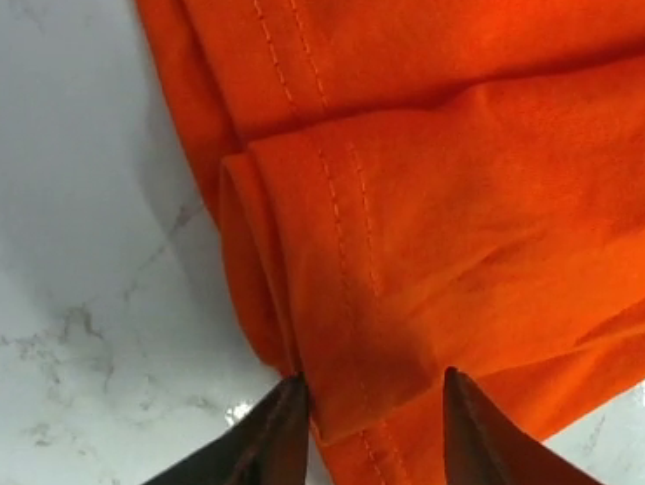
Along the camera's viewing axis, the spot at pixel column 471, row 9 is 125 mm out.
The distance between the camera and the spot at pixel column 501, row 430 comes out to 104 mm.
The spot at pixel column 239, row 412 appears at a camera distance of 162 mm.
